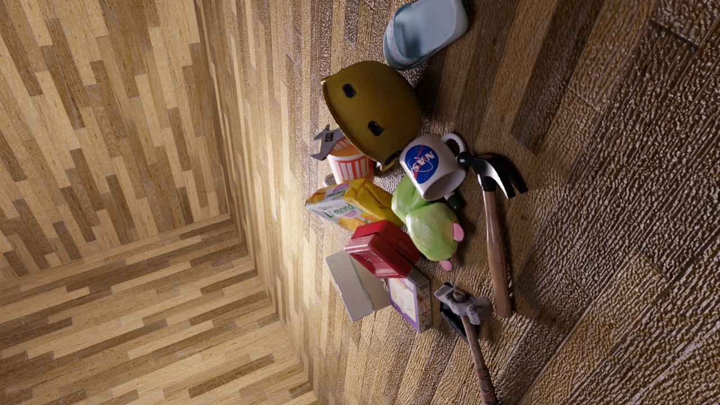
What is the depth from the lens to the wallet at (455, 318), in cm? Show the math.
Edges: (448, 282), (465, 342)
Physical span across the line of sight ~ 13.1 cm
Span in pixels = sqrt((465 - 448)**2 + (342 - 282)**2) = 62 px
Focal length ~ 520 px
Depth = focal length * physical span / span in pixels = 520 * 13.1 / 62 = 109.9 cm
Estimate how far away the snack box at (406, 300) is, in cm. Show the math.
Edges: (412, 268), (424, 331)
Physical span across the line of sight ~ 15.8 cm
Span in pixels = sqrt((424 - 412)**2 + (331 - 268)**2) = 64 px
Depth = focal length * physical span / span in pixels = 520 * 15.8 / 64 = 128.4 cm
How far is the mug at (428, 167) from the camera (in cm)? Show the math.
Edges: (432, 132), (432, 201)
Physical span across the line of sight ~ 12.6 cm
Span in pixels = 201 - 132 = 69 px
Depth = focal length * physical span / span in pixels = 520 * 12.6 / 69 = 95.0 cm
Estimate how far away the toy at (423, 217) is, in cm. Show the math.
Edges: (393, 191), (462, 241)
Physical span across the line of sight ~ 17.1 cm
Span in pixels = sqrt((462 - 393)**2 + (241 - 191)**2) = 85 px
Depth = focal length * physical span / span in pixels = 520 * 17.1 / 85 = 104.6 cm
